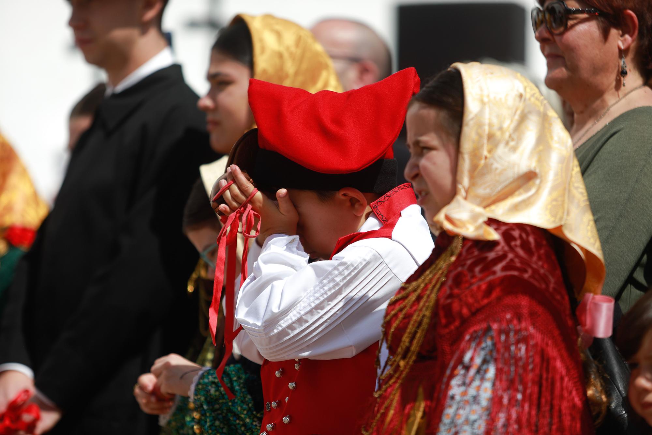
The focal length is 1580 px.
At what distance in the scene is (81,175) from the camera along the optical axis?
6730mm

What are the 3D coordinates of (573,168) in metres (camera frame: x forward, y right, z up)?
(3.36, 0.53, 0.10)

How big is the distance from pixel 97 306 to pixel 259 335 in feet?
7.85

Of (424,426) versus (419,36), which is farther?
(419,36)

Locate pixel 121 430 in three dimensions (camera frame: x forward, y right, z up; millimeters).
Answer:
(6039, -782, -813)

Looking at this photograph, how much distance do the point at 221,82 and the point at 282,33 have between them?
0.34 m

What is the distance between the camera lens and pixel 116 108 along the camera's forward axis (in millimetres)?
6930

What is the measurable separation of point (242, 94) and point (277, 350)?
2.23m

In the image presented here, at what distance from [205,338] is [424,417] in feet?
8.84

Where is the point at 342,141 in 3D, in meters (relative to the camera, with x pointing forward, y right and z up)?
(3.86, 0.04, 0.18)

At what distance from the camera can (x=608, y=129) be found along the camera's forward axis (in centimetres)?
452

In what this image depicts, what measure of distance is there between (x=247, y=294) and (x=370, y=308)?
1.01ft

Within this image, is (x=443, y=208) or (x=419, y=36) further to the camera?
(x=419, y=36)

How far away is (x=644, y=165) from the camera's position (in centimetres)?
419

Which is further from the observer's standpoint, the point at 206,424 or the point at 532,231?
the point at 206,424

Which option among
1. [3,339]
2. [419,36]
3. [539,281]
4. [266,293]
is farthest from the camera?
[419,36]

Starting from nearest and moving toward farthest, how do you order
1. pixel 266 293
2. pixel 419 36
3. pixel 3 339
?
pixel 266 293 < pixel 3 339 < pixel 419 36

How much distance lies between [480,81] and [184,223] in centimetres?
218

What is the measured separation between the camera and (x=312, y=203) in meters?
4.06

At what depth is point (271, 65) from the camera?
584 centimetres

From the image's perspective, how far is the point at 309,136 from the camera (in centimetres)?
388

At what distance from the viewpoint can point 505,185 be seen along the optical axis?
316cm

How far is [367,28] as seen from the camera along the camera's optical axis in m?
9.48
